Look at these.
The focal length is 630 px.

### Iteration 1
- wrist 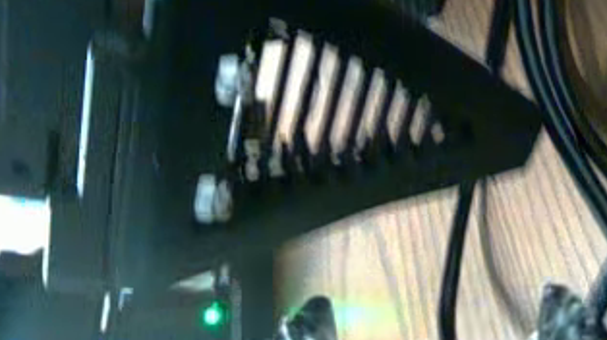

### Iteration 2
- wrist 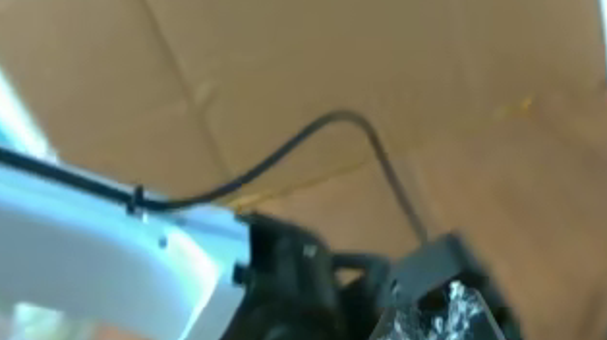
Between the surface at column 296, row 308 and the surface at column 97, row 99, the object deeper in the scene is the surface at column 97, row 99.
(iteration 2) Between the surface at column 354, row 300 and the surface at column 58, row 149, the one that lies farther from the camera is the surface at column 58, row 149.
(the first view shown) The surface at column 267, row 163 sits 4.3 inches from the camera.
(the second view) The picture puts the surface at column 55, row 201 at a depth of 11.1 inches.
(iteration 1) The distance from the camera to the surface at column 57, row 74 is 4.2 inches.
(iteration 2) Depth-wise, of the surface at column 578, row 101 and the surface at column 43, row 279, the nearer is the surface at column 43, row 279.
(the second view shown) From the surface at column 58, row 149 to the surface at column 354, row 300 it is 26.5 inches.
